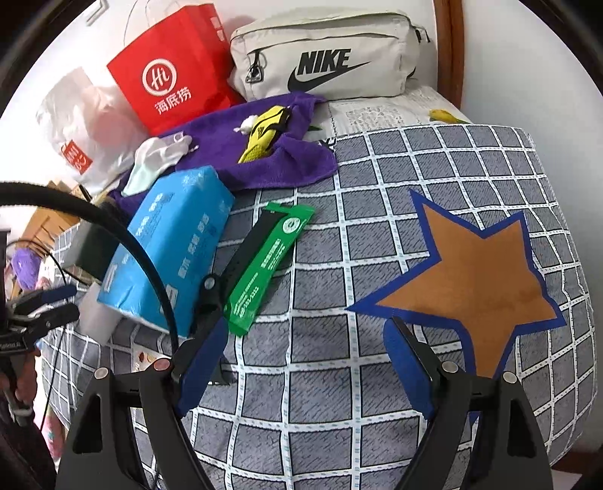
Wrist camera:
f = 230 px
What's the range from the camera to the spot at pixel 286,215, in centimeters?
20.9
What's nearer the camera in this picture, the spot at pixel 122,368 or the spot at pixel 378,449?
spot at pixel 378,449
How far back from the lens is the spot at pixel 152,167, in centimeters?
28.8
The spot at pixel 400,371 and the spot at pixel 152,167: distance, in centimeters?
39.6
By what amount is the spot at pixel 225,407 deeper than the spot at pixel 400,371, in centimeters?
4.8
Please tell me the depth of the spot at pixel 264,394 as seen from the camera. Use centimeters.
13.4
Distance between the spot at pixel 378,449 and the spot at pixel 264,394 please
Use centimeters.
8.4
